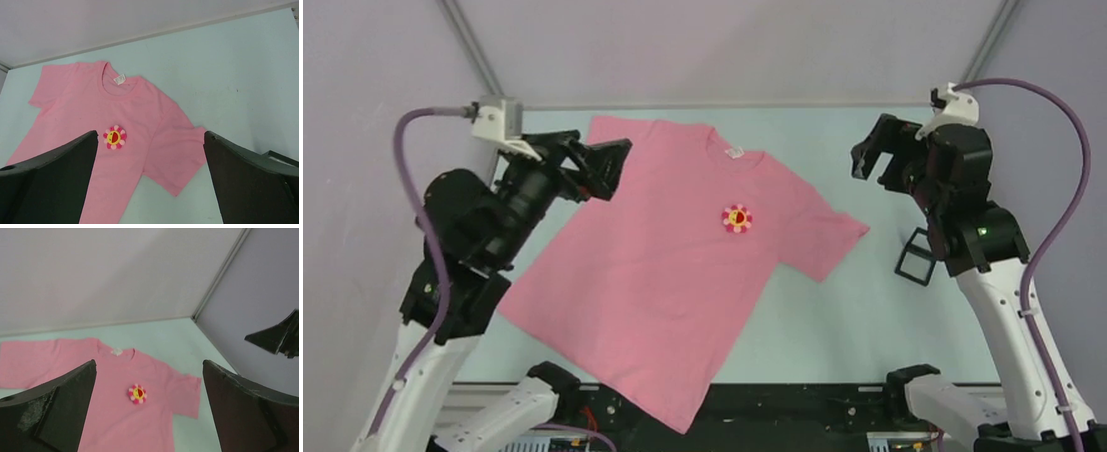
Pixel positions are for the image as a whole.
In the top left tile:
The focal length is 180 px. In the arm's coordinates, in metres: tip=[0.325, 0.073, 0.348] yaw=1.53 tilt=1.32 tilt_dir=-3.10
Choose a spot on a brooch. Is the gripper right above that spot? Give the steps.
Brooch: at (115, 137)
Spot straight below the gripper: (196, 173)
Error right in the image ~ -0.214 m
Error up in the image ~ 0.105 m
Image right, in the arm's axes = (cos(yaw), sin(yaw)) = (cos(1.53), sin(1.53)) = (0.041, 0.999)
Image up, in the arm's axes = (-sin(yaw), cos(yaw)) = (-0.999, 0.041)
Move = error right * image right + error up * image up = -0.214 * (0.041, 0.999) + 0.105 * (-0.999, 0.041) = (-0.114, -0.209) m
Goal = tip + move = (0.325, 0.073) + (-0.114, -0.209) = (0.211, -0.136) m
Length of the move = sqrt((-0.114)**2 + (-0.209)**2) = 0.238 m
Lined up (within 0.02 m)? 0.238 >= 0.02, so no
